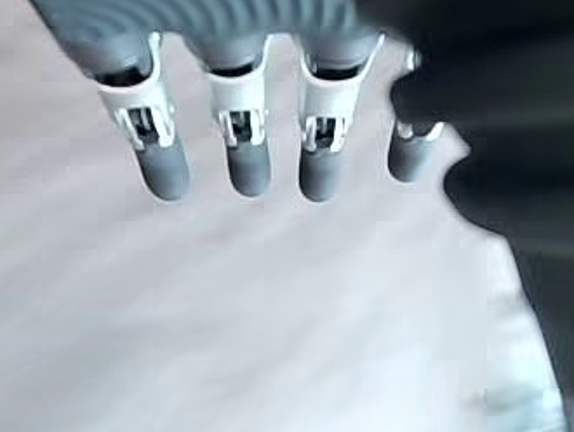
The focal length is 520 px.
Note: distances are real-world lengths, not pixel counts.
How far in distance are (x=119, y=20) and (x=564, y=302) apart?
8.3cm

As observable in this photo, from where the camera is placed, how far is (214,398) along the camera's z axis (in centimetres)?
54.7

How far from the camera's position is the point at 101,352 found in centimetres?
49.5

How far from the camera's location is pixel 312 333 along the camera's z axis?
662mm

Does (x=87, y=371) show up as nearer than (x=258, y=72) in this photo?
No

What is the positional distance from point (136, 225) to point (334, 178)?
41.1 cm

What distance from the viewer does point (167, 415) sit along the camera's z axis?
0.51 m

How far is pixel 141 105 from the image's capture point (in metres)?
0.14

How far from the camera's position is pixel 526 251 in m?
0.08

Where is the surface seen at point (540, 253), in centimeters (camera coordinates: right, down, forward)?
(3.6, 0.5, 7.6)

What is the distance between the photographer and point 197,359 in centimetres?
54.7

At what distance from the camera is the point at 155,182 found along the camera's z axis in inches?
7.07

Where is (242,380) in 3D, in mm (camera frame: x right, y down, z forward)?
(-49, 183, 576)

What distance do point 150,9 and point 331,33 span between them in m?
0.03

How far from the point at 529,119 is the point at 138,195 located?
0.55 meters

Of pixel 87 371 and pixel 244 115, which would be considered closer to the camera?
pixel 244 115

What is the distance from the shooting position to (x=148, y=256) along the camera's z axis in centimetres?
55.7

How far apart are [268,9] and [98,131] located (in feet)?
1.80

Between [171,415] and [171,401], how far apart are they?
0.01m

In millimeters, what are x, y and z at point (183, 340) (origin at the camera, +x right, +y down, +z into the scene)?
(-109, 131, 545)
